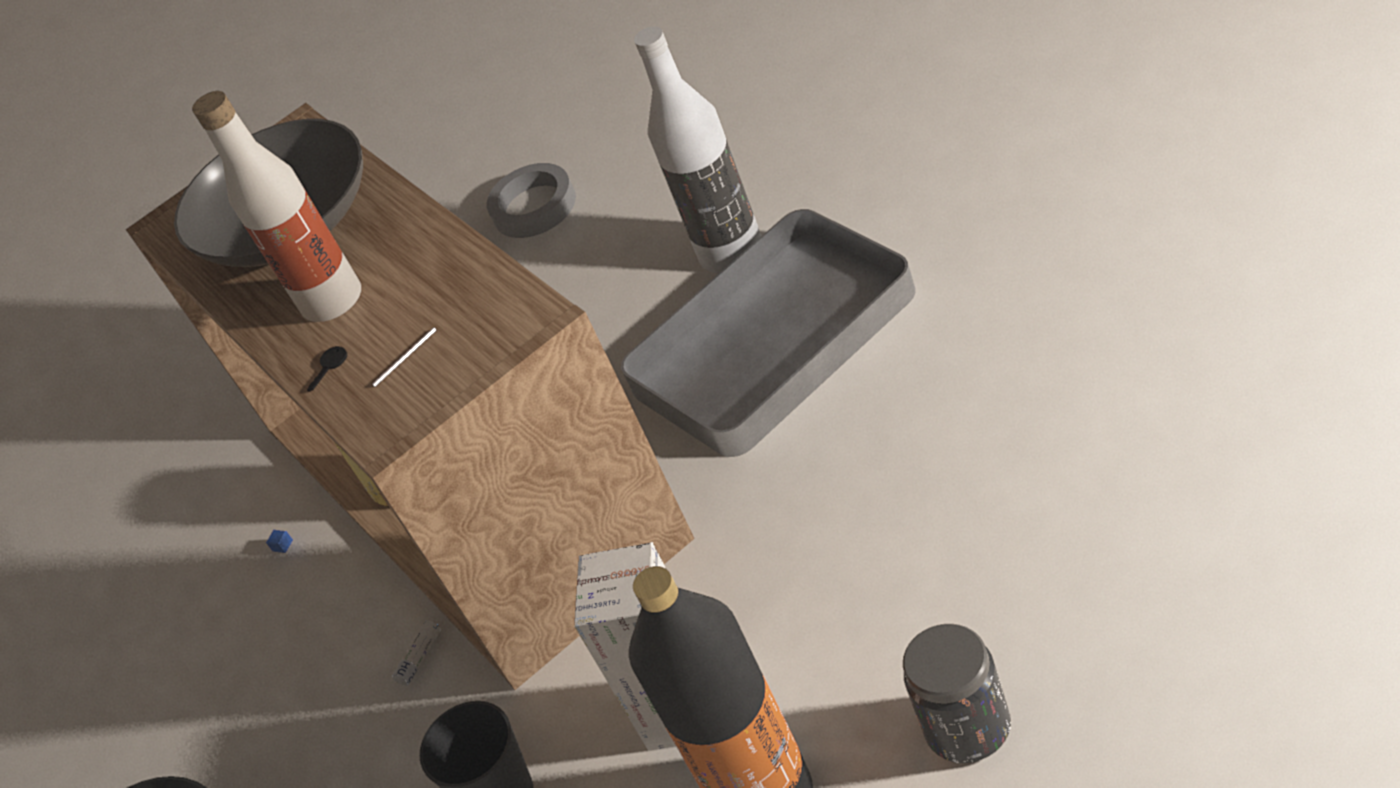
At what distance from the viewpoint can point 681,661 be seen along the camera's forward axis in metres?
1.314

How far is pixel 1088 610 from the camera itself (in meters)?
1.541

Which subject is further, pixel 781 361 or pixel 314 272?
pixel 781 361

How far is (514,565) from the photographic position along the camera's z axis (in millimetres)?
1587

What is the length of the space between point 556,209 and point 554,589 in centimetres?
61.2

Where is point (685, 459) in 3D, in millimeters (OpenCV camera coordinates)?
(-15, 66, 1798)

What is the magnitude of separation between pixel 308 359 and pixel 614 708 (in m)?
0.418

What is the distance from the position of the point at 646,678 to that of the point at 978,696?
0.275 meters

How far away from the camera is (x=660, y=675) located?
132.2 centimetres

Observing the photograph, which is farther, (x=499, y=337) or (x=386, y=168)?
(x=386, y=168)

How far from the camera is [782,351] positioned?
6.087ft

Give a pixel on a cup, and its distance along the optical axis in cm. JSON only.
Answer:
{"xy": [473, 749], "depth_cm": 158.9}

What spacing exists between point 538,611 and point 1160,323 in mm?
664

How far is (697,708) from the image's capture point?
133.9 cm

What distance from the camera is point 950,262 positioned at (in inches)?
73.82

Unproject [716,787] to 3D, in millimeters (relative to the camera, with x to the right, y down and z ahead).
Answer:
(13, 317, 1429)

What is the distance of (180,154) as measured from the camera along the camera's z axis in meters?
2.454
